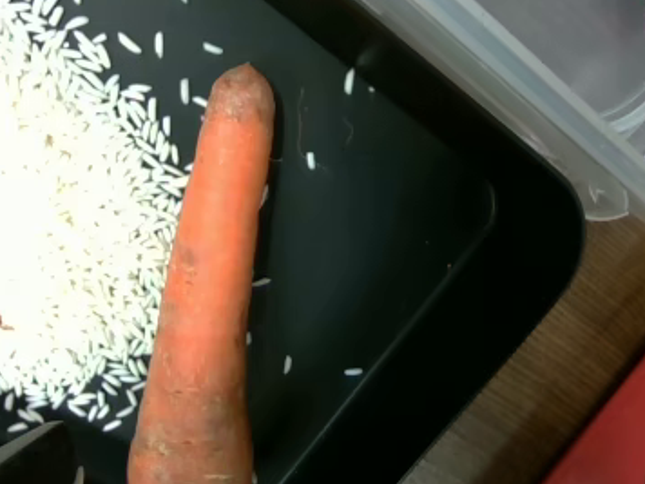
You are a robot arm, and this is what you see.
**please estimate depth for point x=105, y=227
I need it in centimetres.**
18.2cm

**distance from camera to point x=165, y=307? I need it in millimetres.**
173mm

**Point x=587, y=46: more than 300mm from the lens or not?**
No

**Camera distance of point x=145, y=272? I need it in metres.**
0.188m

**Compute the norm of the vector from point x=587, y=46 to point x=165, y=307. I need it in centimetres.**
15.2cm

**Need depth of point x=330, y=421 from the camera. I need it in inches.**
8.5in

